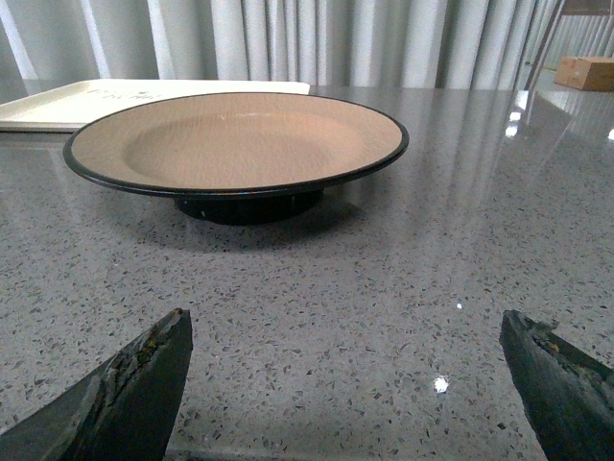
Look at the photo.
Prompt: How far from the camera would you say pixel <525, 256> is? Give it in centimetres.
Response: 21.7 centimetres.

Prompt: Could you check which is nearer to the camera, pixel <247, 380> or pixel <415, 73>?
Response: Pixel <247, 380>.

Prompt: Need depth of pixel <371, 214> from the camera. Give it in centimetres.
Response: 26.1 centimetres.

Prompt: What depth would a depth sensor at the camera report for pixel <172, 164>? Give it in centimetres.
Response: 28.2 centimetres.

